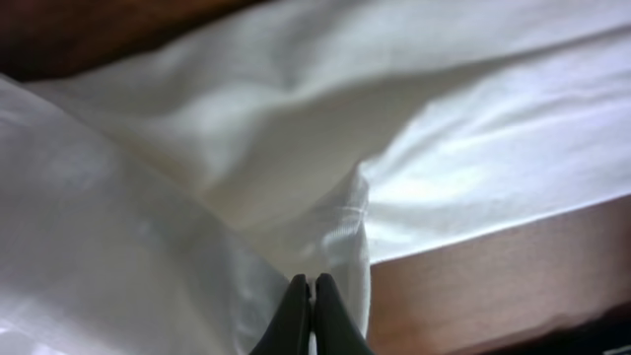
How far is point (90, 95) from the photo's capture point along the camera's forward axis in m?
0.144

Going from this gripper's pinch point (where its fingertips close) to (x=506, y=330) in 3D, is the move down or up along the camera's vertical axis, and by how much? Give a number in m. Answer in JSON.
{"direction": "down", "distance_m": 0.092}

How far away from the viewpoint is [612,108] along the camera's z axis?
17.4 centimetres

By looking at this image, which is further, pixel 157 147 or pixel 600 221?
pixel 600 221

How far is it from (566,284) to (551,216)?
7.5 centimetres

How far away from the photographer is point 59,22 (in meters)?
0.129

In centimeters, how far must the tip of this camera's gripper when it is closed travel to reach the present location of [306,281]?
1.1

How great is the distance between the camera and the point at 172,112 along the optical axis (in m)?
0.151

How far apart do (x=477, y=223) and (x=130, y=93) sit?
0.207 m

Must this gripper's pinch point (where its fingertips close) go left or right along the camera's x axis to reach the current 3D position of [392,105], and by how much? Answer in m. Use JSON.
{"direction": "right", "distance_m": 0.039}

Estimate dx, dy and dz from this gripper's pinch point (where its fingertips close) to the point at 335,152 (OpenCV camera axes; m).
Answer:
(0.011, -0.048, 0.074)

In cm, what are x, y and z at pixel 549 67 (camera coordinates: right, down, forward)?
(11.7, -5.6, 15.9)

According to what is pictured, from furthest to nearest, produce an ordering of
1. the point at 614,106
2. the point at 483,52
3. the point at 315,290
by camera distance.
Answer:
the point at 614,106 > the point at 483,52 > the point at 315,290

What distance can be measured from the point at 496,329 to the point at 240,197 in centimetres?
23.5

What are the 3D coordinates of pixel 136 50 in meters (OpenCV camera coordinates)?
(-0.078, -0.055, 0.137)

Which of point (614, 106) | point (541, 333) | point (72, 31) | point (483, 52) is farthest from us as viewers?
point (541, 333)

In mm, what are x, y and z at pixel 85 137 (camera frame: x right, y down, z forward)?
(-112, -20, 153)

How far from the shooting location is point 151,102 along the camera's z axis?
0.148m

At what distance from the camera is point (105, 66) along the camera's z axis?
139mm

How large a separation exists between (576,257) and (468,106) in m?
0.157

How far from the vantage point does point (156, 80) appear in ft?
0.472

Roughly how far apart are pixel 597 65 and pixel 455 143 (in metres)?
0.079

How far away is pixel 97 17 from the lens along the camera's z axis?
13.0cm

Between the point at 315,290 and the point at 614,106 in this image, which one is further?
the point at 614,106

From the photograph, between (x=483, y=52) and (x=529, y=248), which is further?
(x=529, y=248)

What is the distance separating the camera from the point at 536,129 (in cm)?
17.5

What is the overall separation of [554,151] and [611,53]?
0.054 meters
